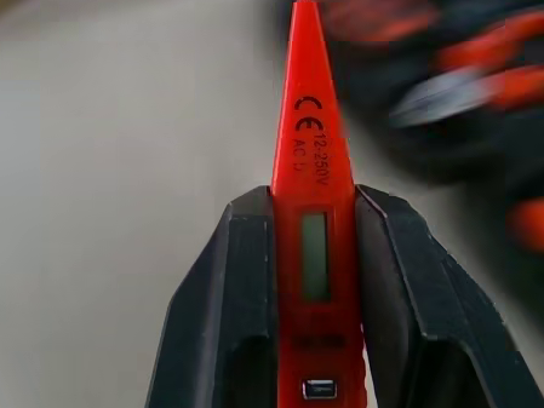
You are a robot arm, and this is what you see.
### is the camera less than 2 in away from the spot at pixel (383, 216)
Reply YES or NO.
NO.

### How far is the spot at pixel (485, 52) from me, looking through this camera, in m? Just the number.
0.21

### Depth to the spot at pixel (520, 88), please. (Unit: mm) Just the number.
201

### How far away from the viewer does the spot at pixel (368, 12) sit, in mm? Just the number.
217

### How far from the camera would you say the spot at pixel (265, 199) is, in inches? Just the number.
3

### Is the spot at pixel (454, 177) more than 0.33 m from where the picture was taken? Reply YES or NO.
NO.

